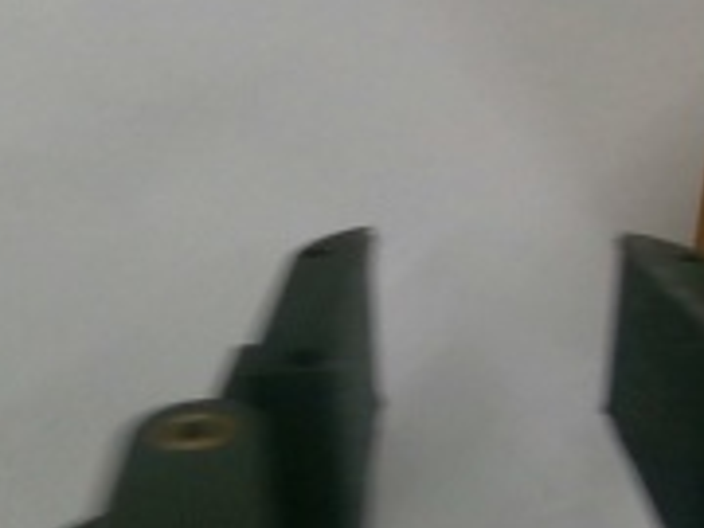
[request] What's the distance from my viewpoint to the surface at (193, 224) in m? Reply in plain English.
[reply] Looks like 0.150 m.
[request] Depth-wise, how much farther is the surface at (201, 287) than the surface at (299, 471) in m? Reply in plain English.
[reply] It's 0.062 m farther away.
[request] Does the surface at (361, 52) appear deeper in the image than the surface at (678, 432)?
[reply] yes
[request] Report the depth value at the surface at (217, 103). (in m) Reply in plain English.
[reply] It's 0.166 m away.
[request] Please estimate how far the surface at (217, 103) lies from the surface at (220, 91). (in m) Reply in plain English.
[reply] The distance is about 0.003 m.
